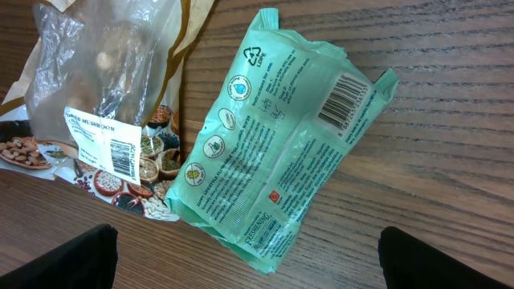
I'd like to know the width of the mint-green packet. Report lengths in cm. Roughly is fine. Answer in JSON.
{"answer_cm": 7}
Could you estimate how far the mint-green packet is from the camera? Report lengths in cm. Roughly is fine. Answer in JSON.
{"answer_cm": 13}
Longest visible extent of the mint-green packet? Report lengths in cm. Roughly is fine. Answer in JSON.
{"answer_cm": 12}
